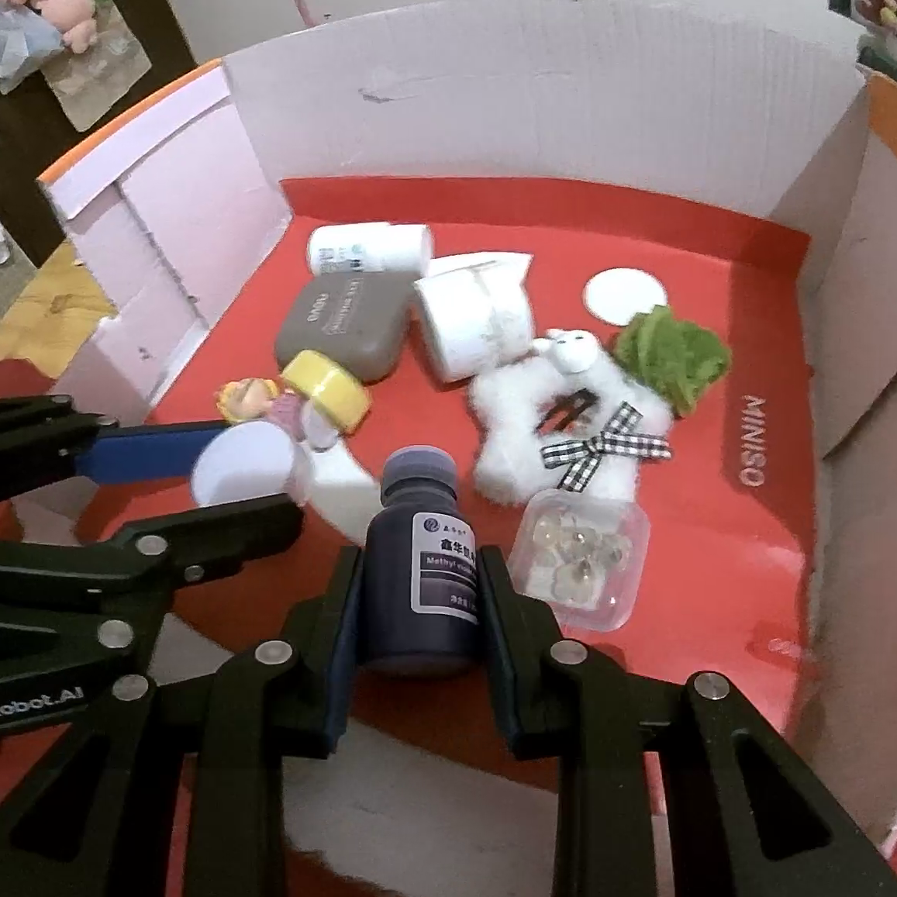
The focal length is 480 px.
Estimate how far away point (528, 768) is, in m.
0.09
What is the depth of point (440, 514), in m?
0.11
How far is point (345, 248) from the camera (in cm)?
18.0
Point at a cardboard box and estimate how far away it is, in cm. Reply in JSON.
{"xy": [663, 103], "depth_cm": 12.5}
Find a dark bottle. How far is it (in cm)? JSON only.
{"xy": [418, 607], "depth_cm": 9.3}
